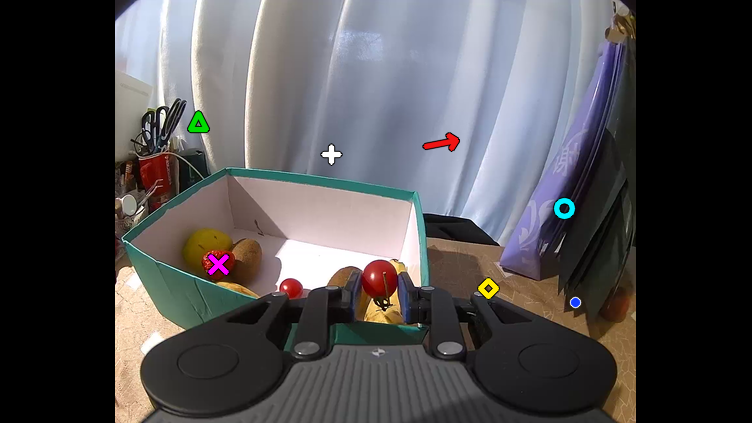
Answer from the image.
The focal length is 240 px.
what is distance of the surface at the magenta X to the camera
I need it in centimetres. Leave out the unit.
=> 22.1
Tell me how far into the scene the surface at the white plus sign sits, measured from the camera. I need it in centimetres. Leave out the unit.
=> 45.3
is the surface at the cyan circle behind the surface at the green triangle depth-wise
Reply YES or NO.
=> NO
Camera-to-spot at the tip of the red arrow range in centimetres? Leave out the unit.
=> 44.5
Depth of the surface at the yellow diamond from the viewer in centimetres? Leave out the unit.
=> 31.9
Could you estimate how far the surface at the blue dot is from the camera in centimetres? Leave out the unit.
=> 29.2
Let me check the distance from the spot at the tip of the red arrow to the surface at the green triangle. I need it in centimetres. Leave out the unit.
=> 52.6
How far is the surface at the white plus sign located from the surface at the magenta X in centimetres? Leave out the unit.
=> 30.3
